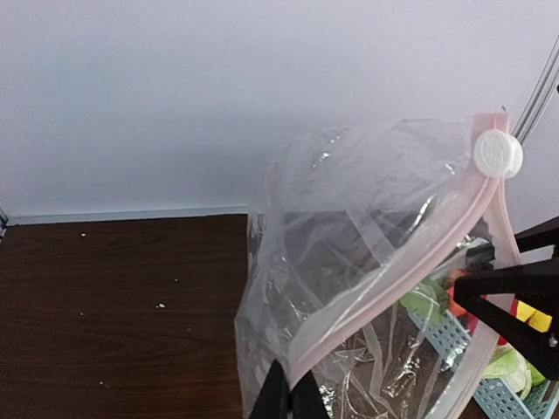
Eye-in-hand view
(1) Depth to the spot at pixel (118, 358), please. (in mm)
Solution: 313 millimeters
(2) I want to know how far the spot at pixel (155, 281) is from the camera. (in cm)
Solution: 40.7 centimeters
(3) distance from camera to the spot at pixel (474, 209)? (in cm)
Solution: 6.9 centimeters
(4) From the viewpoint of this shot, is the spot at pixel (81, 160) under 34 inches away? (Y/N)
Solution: Y
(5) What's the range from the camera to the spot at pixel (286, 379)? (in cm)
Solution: 7.7 centimeters
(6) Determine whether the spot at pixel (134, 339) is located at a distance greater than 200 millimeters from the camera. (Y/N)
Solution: Y
